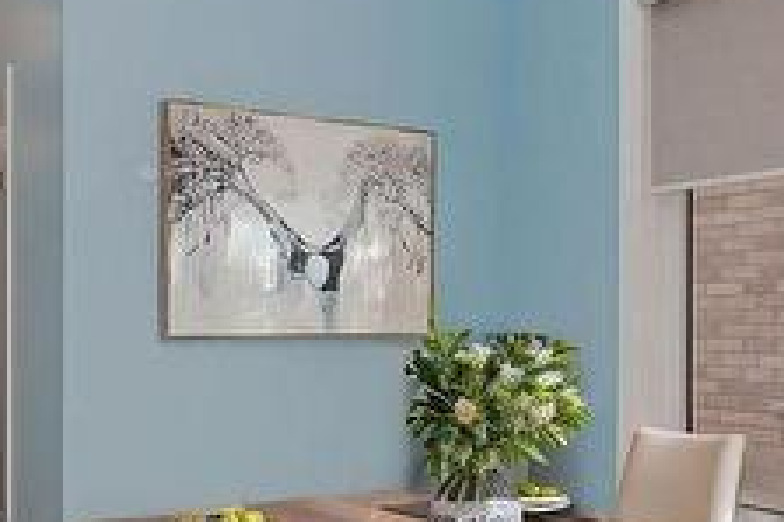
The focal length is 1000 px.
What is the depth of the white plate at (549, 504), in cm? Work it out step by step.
Edge pixels: (521, 507), (572, 503)
Real span ≈ 12.0 cm
Span in the image = √((572 - 521)² + (507 - 503)²) = 51 px
Distance from the camera = focal length × real span / span in the image = 1000 × 12.0 / 51 = 235.3 cm
